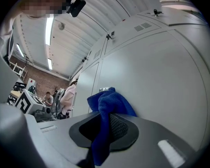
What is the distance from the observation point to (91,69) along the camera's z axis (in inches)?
11.27

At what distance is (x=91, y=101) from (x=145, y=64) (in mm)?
151

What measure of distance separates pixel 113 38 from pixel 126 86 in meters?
0.301

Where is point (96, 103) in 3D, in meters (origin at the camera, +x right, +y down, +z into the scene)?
(-0.021, 0.046, 0.122)

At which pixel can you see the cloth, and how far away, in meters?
(107, 102), 0.099 meters

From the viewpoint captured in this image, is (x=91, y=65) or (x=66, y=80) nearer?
(x=91, y=65)

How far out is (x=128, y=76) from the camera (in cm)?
11.3

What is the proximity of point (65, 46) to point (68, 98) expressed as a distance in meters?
2.115

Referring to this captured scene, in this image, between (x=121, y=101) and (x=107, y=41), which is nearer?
(x=121, y=101)

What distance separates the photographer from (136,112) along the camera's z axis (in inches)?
3.13

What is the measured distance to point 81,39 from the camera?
1.334 m

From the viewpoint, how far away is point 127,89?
0.349ft

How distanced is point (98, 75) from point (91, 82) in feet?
0.156

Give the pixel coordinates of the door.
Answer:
(157,75)

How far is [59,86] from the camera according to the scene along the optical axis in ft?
10.998

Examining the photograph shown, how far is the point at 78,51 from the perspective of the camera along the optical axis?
5.839ft

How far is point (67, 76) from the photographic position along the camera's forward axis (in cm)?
376.7

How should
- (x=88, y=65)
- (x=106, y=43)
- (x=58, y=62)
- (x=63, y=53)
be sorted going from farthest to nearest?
(x=58, y=62), (x=63, y=53), (x=88, y=65), (x=106, y=43)

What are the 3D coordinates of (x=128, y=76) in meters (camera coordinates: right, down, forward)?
(0.055, -0.018, 0.113)
